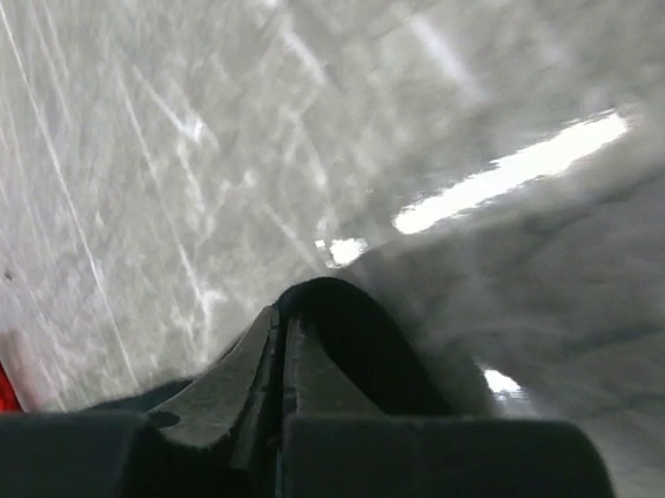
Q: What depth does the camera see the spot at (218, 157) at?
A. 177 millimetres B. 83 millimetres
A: A
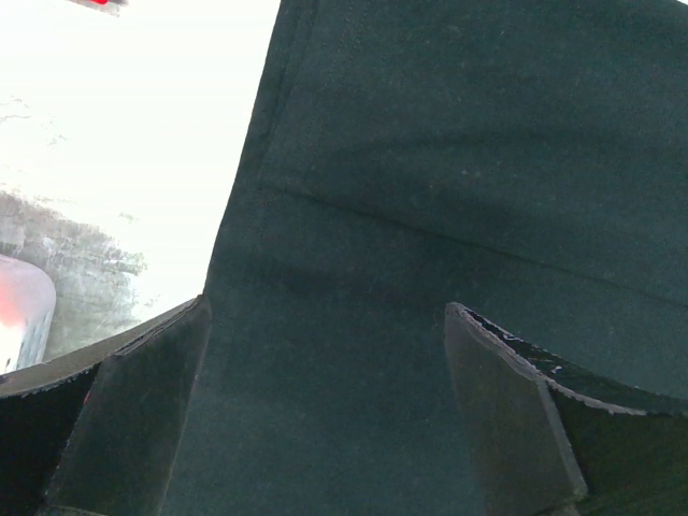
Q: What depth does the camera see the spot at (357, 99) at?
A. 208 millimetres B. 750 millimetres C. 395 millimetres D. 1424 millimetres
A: A
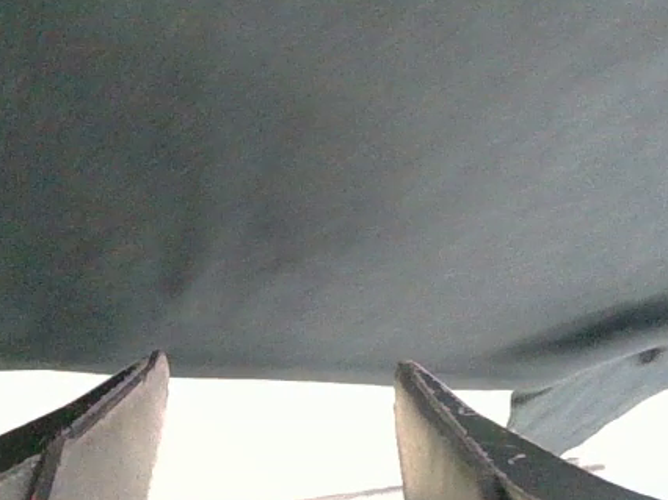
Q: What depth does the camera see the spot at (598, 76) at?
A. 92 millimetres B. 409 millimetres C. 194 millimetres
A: C
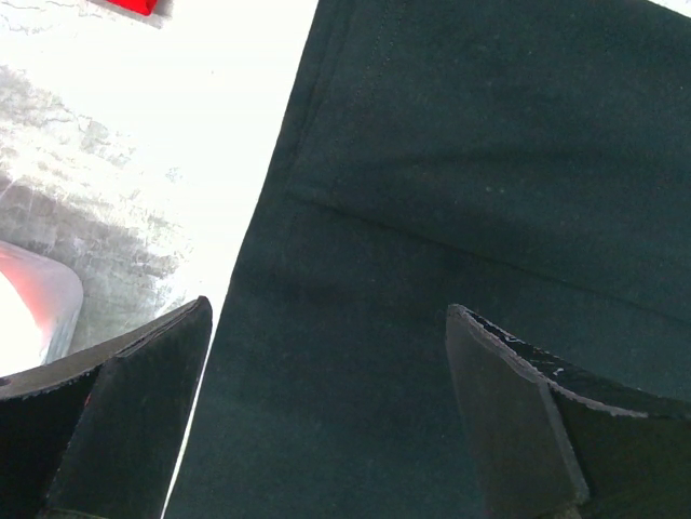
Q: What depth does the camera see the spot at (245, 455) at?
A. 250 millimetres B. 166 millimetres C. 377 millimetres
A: A
